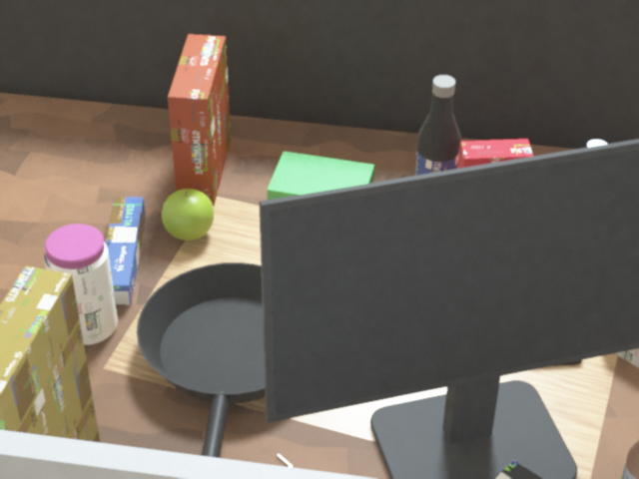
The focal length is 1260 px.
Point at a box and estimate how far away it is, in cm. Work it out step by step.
Pixel: (200, 115)
Endpoints: (195, 35), (202, 192)
Size in the image = sqrt((202 - 195)**2 + (192 - 35)**2) = 157 px
Real size ~ 23.4 cm
Distance from the camera = focal length * real size / size in the image = 1260 * 23.4 / 157 = 187.8 cm
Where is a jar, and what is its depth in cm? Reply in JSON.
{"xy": [89, 276], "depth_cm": 157.6}
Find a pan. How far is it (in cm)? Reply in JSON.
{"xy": [209, 338], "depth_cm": 166.1}
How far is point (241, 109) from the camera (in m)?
2.07
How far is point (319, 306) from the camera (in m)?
1.29
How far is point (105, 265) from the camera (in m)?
1.59
